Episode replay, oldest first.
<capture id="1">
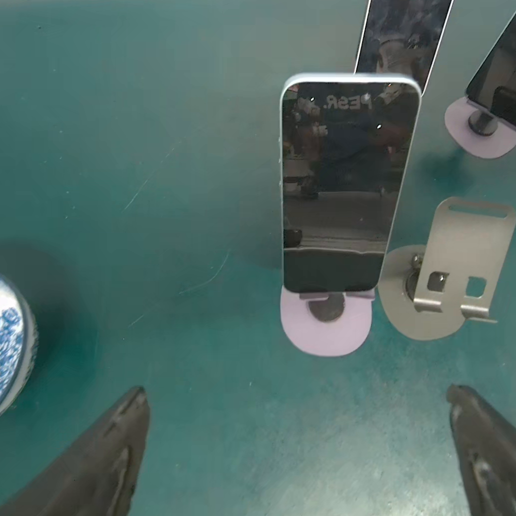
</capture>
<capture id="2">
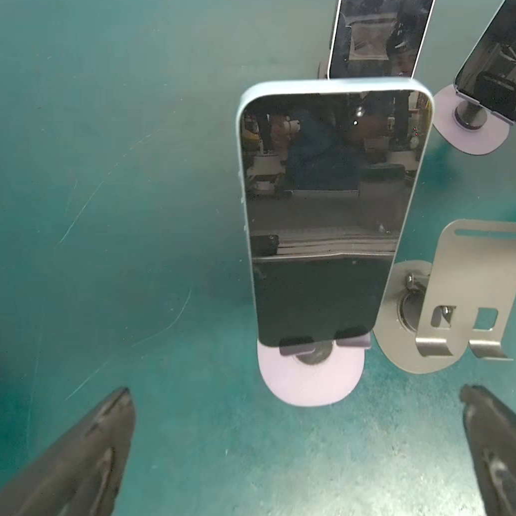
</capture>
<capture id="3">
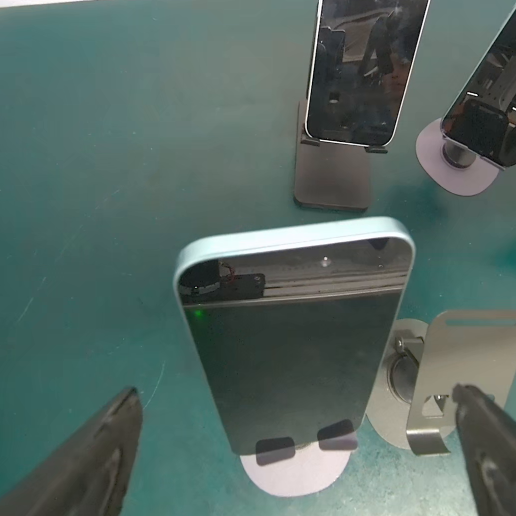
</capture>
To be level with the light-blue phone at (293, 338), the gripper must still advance 3 centimeters.
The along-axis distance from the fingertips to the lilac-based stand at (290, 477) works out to 7 centimeters.
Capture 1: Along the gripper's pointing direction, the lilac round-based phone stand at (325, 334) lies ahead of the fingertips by 16 centimeters.
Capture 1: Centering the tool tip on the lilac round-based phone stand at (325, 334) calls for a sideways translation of 3 centimeters to the right.
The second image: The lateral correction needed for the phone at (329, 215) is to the right.
